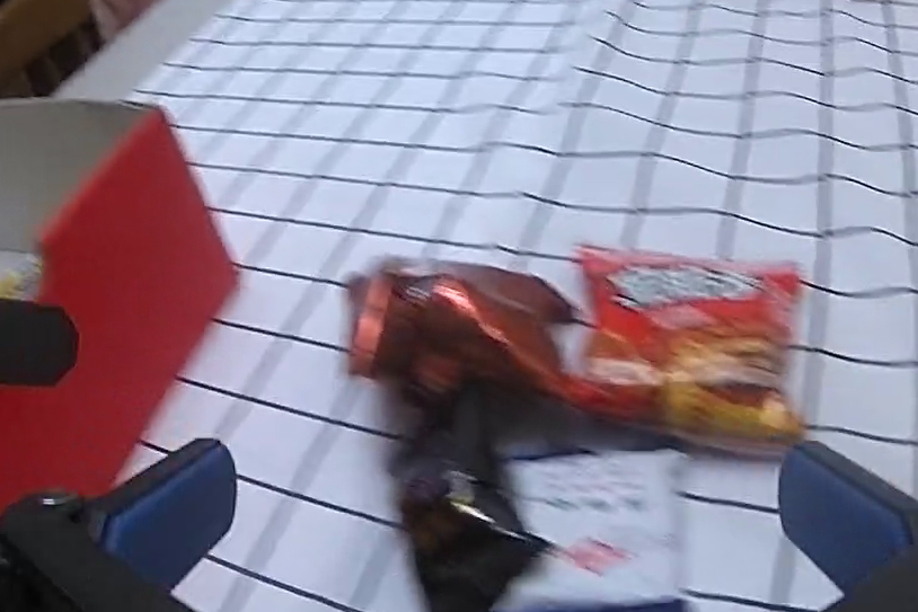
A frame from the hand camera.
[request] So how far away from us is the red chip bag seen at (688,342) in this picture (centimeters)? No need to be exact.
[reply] About 31 cm.
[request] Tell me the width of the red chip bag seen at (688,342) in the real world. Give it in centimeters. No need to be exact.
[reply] About 8 cm.
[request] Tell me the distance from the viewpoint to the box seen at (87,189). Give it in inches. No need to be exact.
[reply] About 12 in.
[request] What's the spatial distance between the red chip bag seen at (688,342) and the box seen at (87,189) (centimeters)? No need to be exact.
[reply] About 25 cm.
